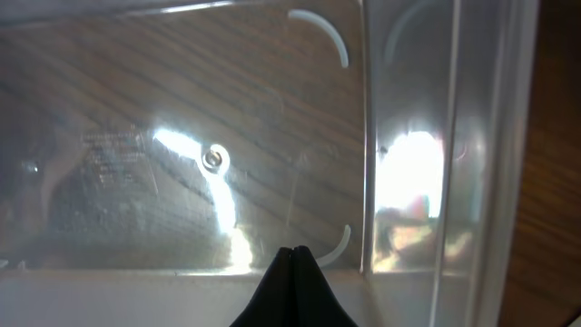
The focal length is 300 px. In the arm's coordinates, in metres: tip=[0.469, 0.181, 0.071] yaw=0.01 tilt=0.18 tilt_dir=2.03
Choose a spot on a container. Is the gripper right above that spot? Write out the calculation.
Container: at (229, 130)
Spot straight below the gripper: (298, 186)
Error right in the picture: about -0.040 m
Error up in the picture: about 0.032 m
Picture right, in the arm's axes = (cos(yaw), sin(yaw)) = (cos(0.01), sin(0.01)) = (1.000, 0.010)
Picture up, in the arm's axes = (-sin(yaw), cos(yaw)) = (-0.010, 1.000)
Move = error right * picture right + error up * picture up = -0.040 * (1.000, 0.010) + 0.032 * (-0.010, 1.000) = (-0.040, 0.032) m
Target = tip + move = (0.469, 0.181) + (-0.040, 0.032) = (0.429, 0.213) m
Length of the move = sqrt((-0.040)^2 + 0.032^2) = 0.051 m
Lined up (within 0.02 m)? 0.051 >= 0.02, so no
